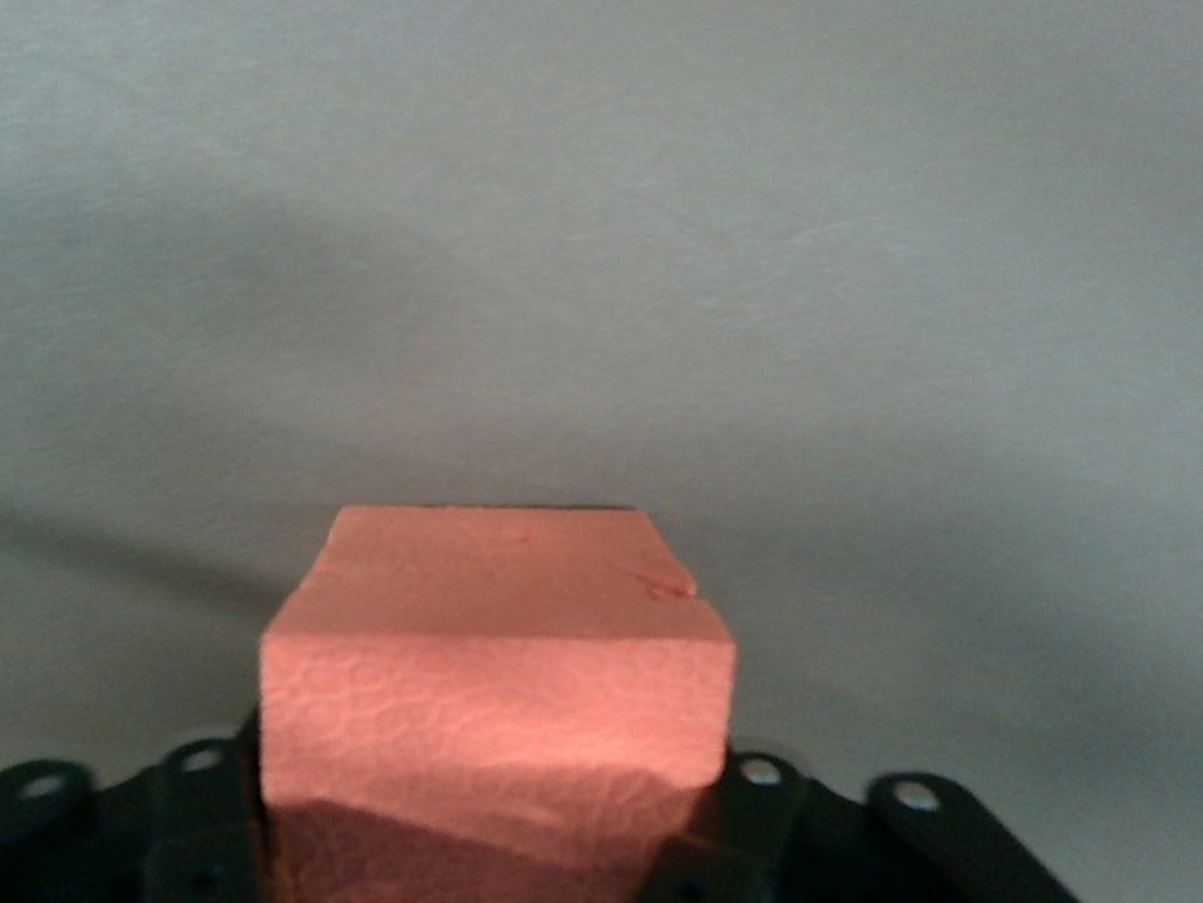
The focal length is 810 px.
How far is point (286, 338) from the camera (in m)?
0.14
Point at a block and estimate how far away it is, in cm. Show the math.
Pixel: (497, 682)
Edge pixels: (261, 704), (728, 704)
Apparent size = 728 - 261 = 467 px
Actual size: about 6.0 cm
Distance from the camera = focal length * actual size / apparent size = 810 * 6.0 / 467 = 10.4 cm
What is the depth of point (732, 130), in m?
0.14
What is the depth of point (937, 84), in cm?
14.7
